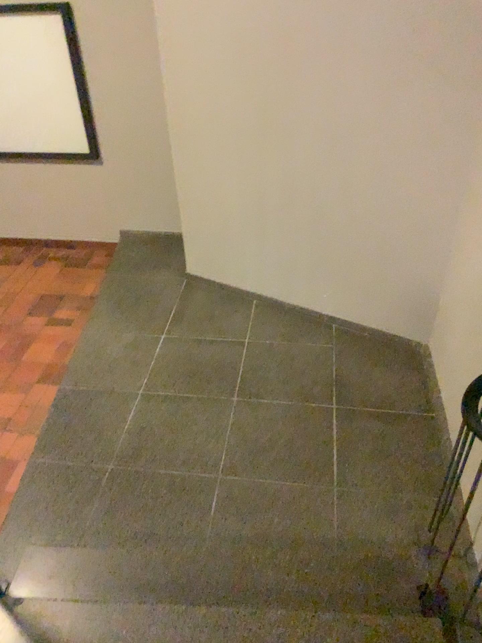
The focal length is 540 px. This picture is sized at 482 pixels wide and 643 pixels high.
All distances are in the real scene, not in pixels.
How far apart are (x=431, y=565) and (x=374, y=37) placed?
242cm

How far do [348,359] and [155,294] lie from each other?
1555mm

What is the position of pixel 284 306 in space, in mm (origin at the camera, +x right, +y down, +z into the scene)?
(312, -58, 3824)

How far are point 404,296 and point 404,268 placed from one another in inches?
7.7

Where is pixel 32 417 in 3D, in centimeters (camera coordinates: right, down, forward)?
(-127, 63, 328)

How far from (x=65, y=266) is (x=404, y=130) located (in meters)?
3.13

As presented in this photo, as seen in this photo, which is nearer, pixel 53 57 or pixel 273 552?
pixel 273 552

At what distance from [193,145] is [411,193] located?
57.0 inches

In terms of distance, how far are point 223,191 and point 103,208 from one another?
5.17ft

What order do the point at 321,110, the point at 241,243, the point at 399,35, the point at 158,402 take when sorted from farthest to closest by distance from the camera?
the point at 241,243 > the point at 158,402 > the point at 321,110 > the point at 399,35

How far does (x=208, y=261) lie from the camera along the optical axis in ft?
13.1

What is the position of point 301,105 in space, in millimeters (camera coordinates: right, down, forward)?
(342, -1165, 2984)

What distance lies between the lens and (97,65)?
3.98m

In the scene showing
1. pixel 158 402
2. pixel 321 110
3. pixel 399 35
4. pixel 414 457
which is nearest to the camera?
pixel 399 35

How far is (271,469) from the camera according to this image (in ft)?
8.98

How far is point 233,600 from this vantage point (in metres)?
1.97

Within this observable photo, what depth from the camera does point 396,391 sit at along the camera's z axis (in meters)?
3.12

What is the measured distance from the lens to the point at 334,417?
118 inches

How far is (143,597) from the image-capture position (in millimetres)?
2008

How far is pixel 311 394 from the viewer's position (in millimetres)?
3156

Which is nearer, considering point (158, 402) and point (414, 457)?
point (414, 457)

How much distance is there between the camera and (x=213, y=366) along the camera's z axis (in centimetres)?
338
